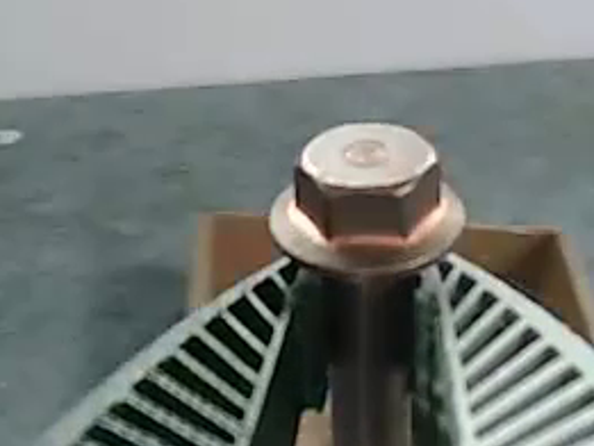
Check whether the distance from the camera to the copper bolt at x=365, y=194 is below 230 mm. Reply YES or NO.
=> YES
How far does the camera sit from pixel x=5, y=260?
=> 444 mm
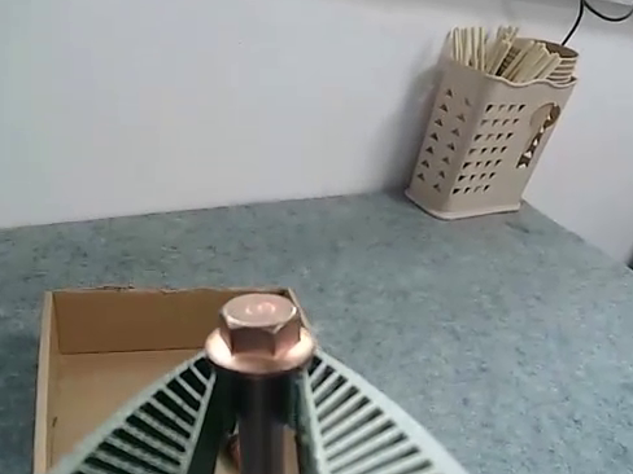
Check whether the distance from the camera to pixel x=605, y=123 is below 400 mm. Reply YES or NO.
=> NO
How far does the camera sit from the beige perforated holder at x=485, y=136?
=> 653 mm
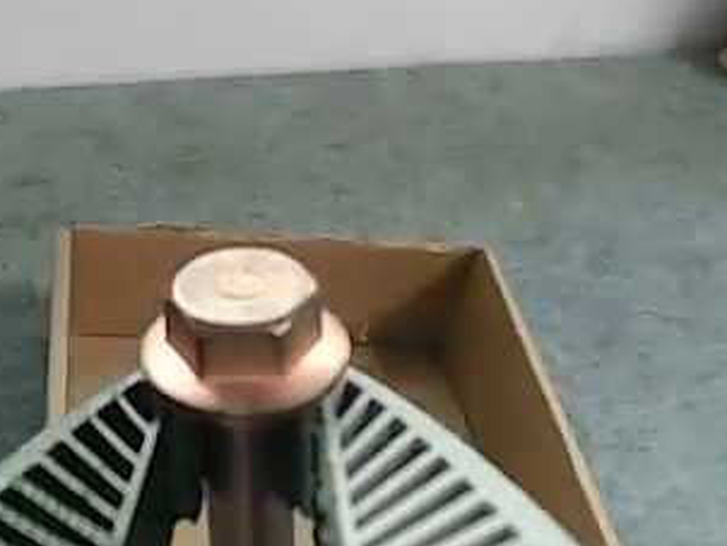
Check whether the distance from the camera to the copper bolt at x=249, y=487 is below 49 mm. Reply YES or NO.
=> NO
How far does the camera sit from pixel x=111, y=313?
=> 380 mm
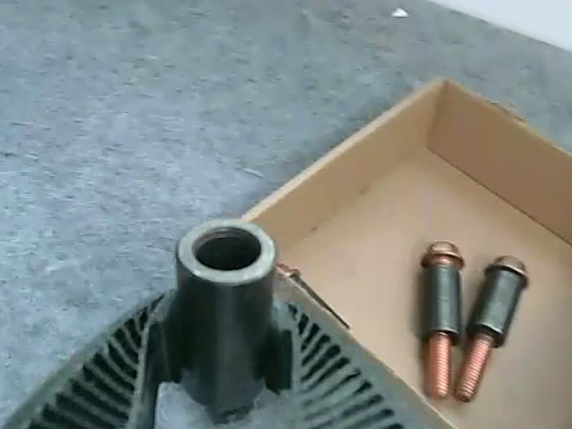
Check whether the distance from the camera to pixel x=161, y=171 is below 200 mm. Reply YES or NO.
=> NO
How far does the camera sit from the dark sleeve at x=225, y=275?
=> 103 mm
